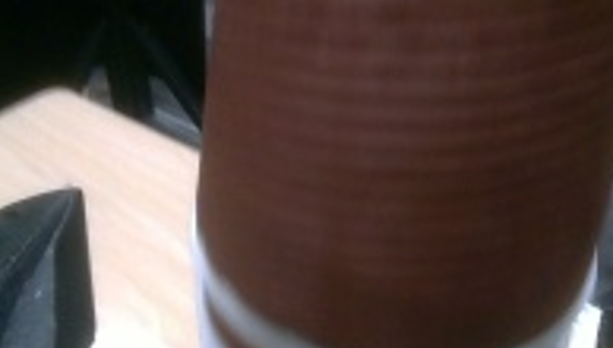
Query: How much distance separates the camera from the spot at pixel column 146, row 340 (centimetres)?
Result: 48.9 centimetres
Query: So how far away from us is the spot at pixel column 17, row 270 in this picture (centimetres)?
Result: 7.5 centimetres
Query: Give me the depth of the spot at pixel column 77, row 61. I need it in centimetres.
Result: 145.4 centimetres
